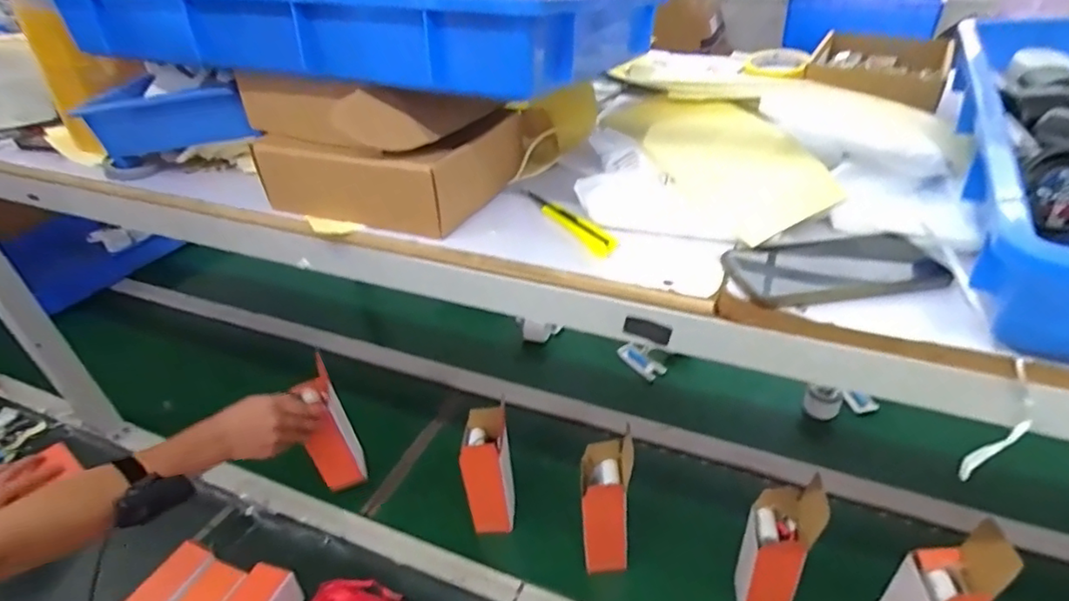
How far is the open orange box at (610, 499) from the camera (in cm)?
82.3
